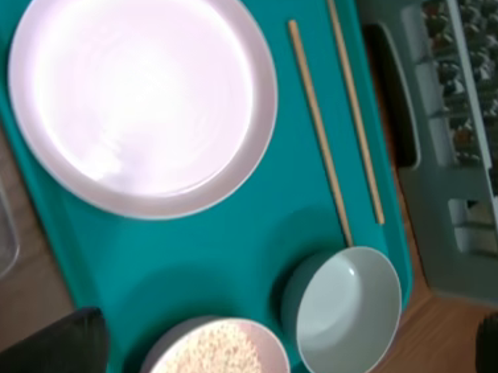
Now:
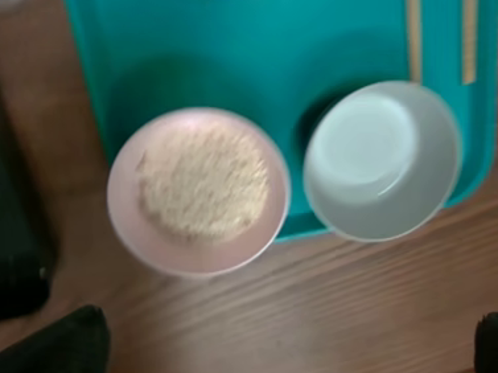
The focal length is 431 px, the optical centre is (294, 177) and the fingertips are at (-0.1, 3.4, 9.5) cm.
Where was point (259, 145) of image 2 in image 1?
[243, 327]
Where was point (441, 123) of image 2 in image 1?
[385, 267]
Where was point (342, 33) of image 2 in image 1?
[289, 215]
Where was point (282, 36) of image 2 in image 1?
[244, 231]
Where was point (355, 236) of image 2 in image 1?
out of view
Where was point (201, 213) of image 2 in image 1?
out of view
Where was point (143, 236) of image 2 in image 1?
out of view
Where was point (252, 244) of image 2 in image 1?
out of view
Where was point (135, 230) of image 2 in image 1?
out of view
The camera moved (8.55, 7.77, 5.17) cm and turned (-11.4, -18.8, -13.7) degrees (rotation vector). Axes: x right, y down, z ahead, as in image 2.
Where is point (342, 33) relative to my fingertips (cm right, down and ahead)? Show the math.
Match in image 1: (289, 215)
Lens distortion: small
With the camera's turn undone = (289, 215) rotated by (11.4, 18.8, 13.7) degrees = (435, 144)
Parallax in y = 144 - 33 = 111 px
Pixels from centre = 144 - 177 = -33 px
Depth = (focal length * move down - pixels from centre * move ahead) / parallax = (431 * 7.77 - (-33) * 5.17) / 111 = (3348.87 - (-170.61)) / 111 = 3519.48 / 111 = 31.7 cm
Right of the camera = (x - centre x) * depth / focal length = (342 - 294) * 31.7 / 431 = 3.5 cm
Down from the camera = (y - centre y) * depth / focal length = (33 - 177) * 31.7 / 431 = -10.6 cm
Offset = (right, down, depth) - fingertips = (3.5, -10.6, 31.7) - (-0.1, 3.4, 9.5) = (3.6, -14.0, 22.2) cm
Between the fingers? no
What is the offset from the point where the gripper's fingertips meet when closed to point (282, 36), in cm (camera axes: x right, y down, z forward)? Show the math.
Match in image 1: (244, 231)
Lens distortion: small
With the camera's turn undone = (244, 231) rotated by (11.4, 18.8, 13.7) degrees = (385, 149)
Parallax in y = 149 - 36 = 113 px
Pixels from centre = 149 - 177 = -28 px
Depth = (focal length * move down - pixels from centre * move ahead) / parallax = (431 * 7.77 - (-28) * 5.17) / 113 = (3348.87 - (-144.76)) / 113 = 3493.63 / 113 = 30.9 cm
Right of the camera = (x - centre x) * depth / focal length = (282 - 294) * 30.9 / 431 = -0.9 cm
Down from the camera = (y - centre y) * depth / focal length = (36 - 177) * 30.9 / 431 = -10.1 cm
Offset = (right, down, depth) - fingertips = (-0.9, -10.1, 30.9) - (-0.1, 3.4, 9.5) = (-0.8, -13.5, 21.4) cm
Between the fingers? no
